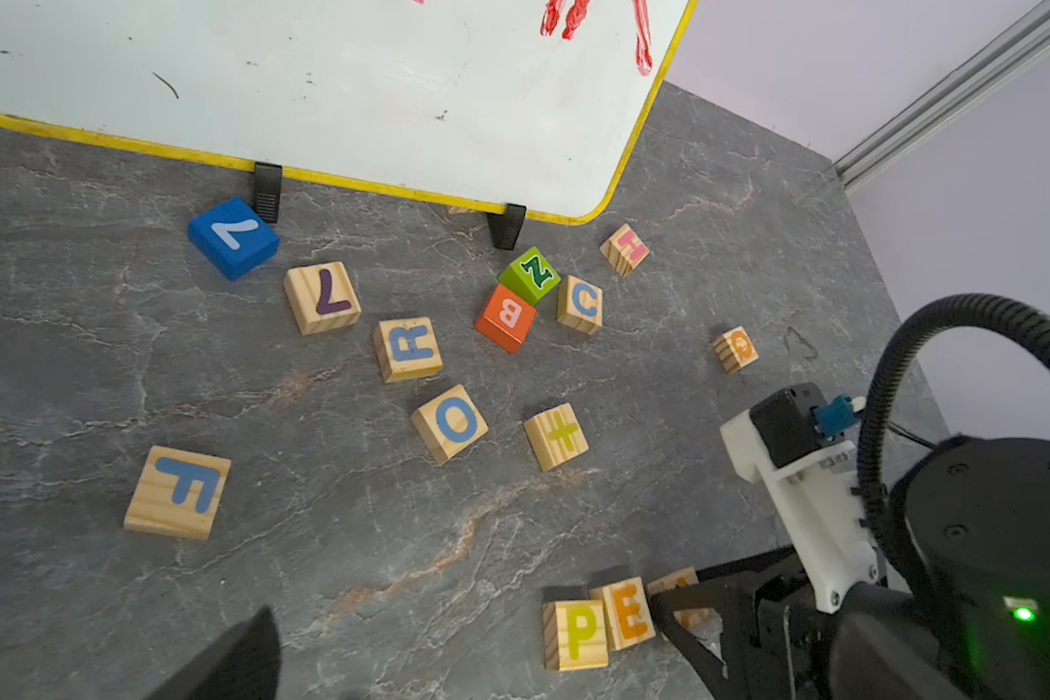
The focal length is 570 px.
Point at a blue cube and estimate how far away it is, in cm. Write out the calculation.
Position in the image: (230, 231)
Edge pixels: (209, 259), (256, 215)
Size in pixels = √((256 − 209)² + (259 − 215)²) = 64 px
Actual size ≈ 3.1 cm
Depth = focal length × actual size ÷ size in pixels = 570 × 3.1 ÷ 64 = 27.6 cm
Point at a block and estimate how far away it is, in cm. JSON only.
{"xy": [180, 481], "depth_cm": 23.5}
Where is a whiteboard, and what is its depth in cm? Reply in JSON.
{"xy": [140, 35], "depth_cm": 25.5}
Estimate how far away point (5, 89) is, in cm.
24.7
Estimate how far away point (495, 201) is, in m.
0.38
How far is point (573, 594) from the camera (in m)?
0.32
